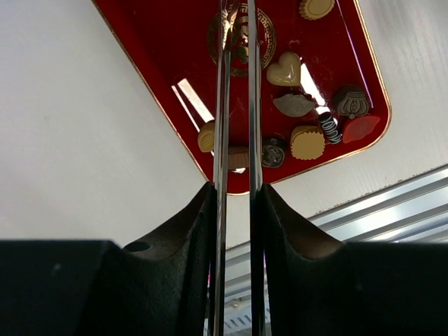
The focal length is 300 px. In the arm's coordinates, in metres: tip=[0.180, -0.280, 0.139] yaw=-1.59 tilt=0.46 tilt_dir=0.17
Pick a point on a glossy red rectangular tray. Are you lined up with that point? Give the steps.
Glossy red rectangular tray: pixel (152, 39)
Going straight down, the gripper lands at: (251, 117)
Offset right in the picture ≈ -0.081 m
Offset up in the picture ≈ 0.063 m
Picture right, in the arm's axes = (cos(yaw), sin(yaw)) = (cos(-1.59), sin(-1.59)) = (-0.019, -1.000)
Picture up, in the arm's axes = (-sin(yaw), cos(yaw)) = (1.000, -0.019)
Move = offset right * picture right + offset up * picture up = -0.081 * (-0.019, -1.000) + 0.063 * (1.000, -0.019) = (0.065, 0.080) m
Goal = tip + move = (0.180, -0.280) + (0.065, 0.080) = (0.245, -0.200) m
Distance to move = sqrt(0.065^2 + 0.080^2) = 0.103 m
Lined up (within 0.02 m)? 0.103 >= 0.02, so no
